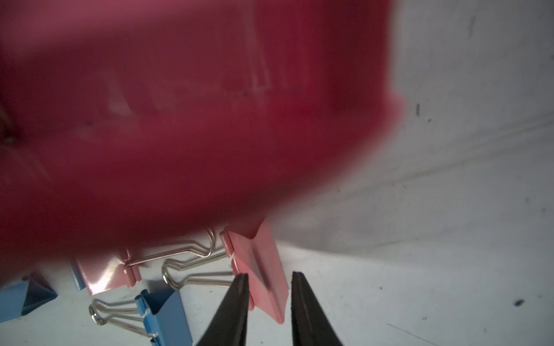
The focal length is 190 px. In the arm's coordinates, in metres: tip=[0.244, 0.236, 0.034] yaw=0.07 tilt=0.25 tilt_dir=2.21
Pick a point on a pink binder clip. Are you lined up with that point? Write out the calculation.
Pink binder clip: at (257, 257)
Spot straight below the gripper: (275, 264)
Offset right in the image ≈ -0.010 m
Offset up in the image ≈ 0.006 m
Image right, in the arm's axes = (cos(yaw), sin(yaw)) = (cos(0.07), sin(0.07)) = (0.998, 0.070)
Image up, in the arm's axes = (-sin(yaw), cos(yaw)) = (-0.070, 0.998)
Move = offset right * image right + offset up * image up = -0.010 * (0.998, 0.070) + 0.006 * (-0.070, 0.998) = (-0.010, 0.005) m
New position = tip + move = (0.244, 0.236) + (-0.010, 0.005) = (0.234, 0.241) m
Distance to move = sqrt((-0.010)^2 + 0.005^2) = 0.011 m
Lined up (within 0.02 m)? 0.011 < 0.02, so yes
